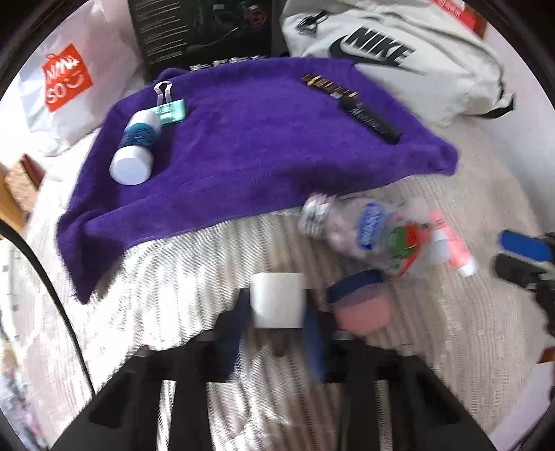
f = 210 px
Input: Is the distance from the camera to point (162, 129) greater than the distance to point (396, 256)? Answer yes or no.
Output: yes
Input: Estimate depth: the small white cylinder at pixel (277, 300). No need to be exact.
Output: That's 103 millimetres.
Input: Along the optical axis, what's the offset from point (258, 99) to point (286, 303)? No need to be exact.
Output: Around -106 millimetres, I think.
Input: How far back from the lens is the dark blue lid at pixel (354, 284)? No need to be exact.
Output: 113 millimetres from the camera.
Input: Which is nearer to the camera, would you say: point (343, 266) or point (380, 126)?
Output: Point (343, 266) is closest.
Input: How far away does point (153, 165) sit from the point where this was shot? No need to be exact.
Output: Depth: 168 millimetres.
